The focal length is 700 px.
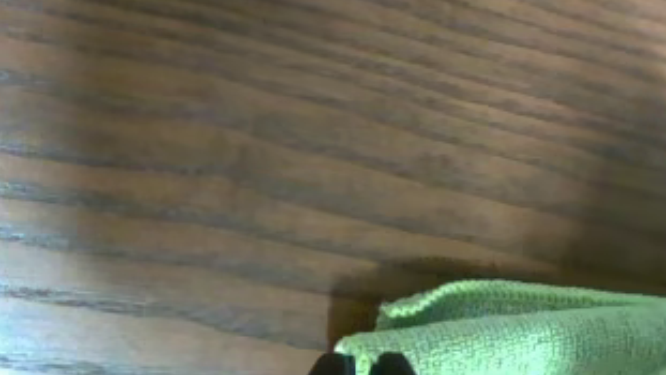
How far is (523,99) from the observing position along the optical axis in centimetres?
18.1

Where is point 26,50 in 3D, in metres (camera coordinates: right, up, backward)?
(-0.062, 0.028, -0.140)

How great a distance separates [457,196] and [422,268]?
0.067 ft

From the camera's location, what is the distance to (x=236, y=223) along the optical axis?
0.160 metres

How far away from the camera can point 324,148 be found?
0.165 metres

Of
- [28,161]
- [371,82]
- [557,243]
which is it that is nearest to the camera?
[28,161]

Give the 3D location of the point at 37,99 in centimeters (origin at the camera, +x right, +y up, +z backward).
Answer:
(-6.0, 1.8, -14.3)

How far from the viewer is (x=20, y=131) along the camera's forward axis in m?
0.142

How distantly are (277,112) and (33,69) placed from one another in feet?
0.170

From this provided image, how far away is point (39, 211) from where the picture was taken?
146 mm

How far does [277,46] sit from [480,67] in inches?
2.12

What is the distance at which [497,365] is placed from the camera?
175 mm

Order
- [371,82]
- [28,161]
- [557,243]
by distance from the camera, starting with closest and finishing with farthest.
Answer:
[28,161] < [371,82] < [557,243]

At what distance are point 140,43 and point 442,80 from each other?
7.3cm

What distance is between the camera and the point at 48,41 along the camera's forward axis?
0.141 metres

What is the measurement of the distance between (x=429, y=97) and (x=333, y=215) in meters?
0.038

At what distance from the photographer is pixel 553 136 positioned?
7.32 inches

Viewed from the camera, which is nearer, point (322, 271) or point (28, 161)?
point (28, 161)

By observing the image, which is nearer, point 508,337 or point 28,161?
point 28,161

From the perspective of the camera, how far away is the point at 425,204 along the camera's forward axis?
0.176 m

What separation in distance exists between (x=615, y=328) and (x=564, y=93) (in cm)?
6.4

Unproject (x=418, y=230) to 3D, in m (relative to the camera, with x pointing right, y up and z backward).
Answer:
(0.022, -0.011, -0.176)
